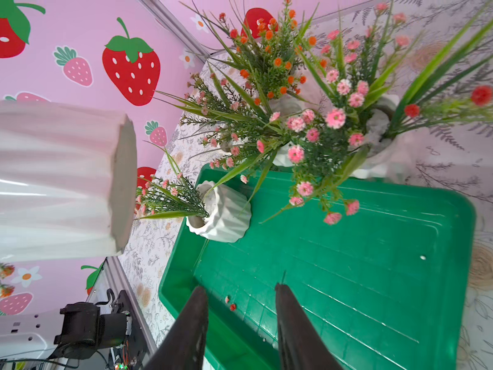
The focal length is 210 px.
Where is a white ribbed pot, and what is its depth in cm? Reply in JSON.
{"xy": [226, 225], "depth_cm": 33.4}
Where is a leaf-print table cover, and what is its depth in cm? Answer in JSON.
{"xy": [478, 159], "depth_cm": 21.0}
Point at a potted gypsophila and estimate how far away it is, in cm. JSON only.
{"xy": [213, 207], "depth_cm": 35.1}
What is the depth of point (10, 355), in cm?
34.8
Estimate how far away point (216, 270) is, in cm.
38.9
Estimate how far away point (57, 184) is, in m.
0.091
